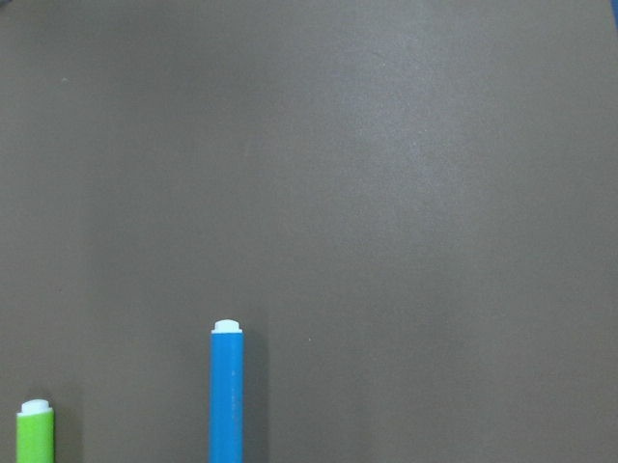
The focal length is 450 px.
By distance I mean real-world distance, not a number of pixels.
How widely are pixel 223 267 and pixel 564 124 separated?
0.672ft

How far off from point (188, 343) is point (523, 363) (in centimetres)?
16.8

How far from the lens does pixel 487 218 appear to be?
238 millimetres

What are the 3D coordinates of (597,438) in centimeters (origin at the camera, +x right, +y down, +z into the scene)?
(13.7, 9.9, 21.0)

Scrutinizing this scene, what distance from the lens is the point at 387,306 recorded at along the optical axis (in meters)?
0.229

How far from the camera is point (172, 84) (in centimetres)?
26.6

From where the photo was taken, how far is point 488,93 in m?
0.255

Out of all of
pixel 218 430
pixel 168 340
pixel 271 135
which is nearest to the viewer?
pixel 218 430

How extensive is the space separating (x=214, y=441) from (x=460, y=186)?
0.179 m

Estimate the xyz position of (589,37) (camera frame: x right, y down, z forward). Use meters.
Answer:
(0.165, -0.114, 0.261)

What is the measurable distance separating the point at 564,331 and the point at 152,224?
0.729 ft

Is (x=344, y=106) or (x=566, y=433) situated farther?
(x=344, y=106)

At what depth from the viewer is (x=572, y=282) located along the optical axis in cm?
22.8

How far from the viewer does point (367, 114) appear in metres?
0.255

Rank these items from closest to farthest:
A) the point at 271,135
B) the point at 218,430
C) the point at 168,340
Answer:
the point at 218,430, the point at 168,340, the point at 271,135

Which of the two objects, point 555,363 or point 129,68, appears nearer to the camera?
point 555,363

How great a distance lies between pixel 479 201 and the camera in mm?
240

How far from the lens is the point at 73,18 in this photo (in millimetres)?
280

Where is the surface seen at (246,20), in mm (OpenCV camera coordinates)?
(-38, -129, 274)

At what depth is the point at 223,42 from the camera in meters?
0.271

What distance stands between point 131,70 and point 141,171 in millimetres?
66

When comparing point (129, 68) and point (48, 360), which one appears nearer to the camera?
point (48, 360)

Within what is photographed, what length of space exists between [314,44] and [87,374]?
223mm
